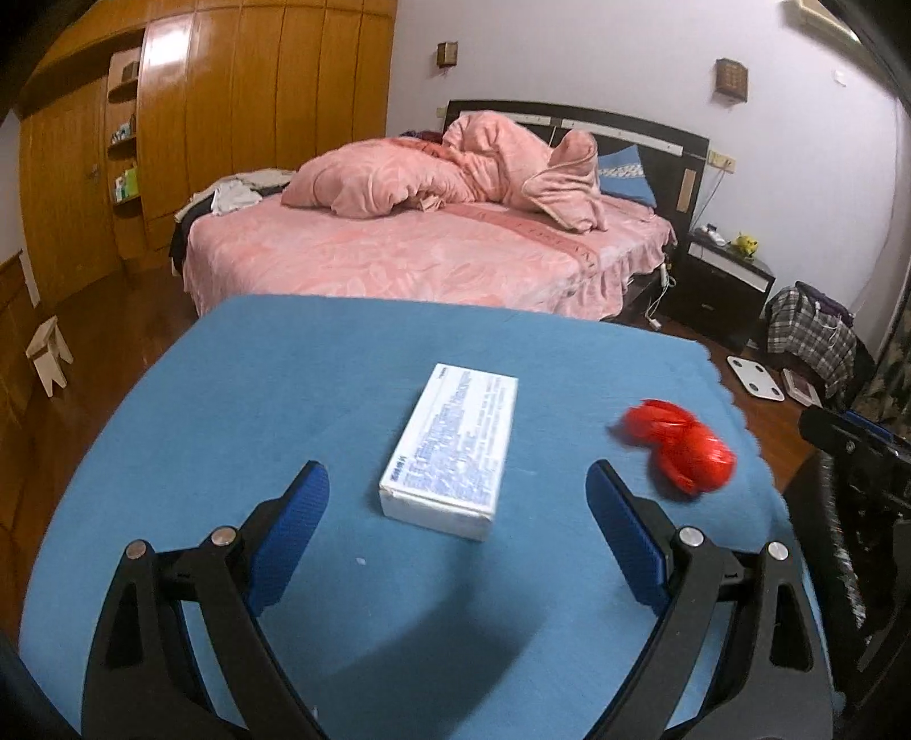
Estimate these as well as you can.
For the white cardboard box @ 453,450 to end up at the red tied plastic bag @ 681,450, does it shift right or left? Answer in JSON. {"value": "right"}
Does the white cardboard box @ 453,450 span less than 3 cm in width? Answer in JSON. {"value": false}
